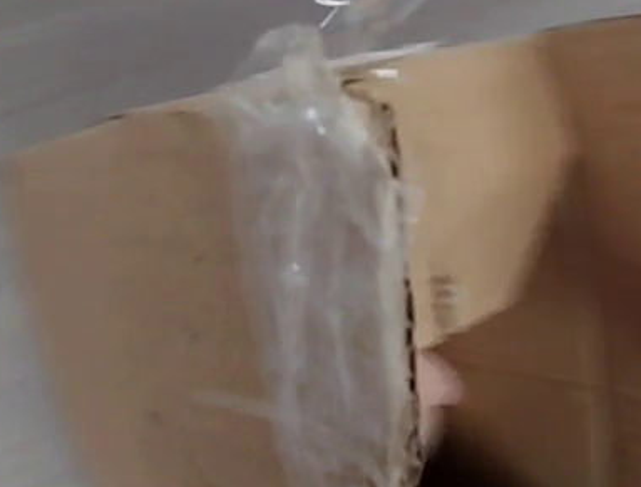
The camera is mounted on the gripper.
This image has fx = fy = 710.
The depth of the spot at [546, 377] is 0.23 m.
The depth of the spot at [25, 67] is 0.42 m.
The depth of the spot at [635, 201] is 0.18 m.
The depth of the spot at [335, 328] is 0.10 m.
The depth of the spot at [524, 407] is 0.24 m.
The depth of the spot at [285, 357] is 0.12 m.
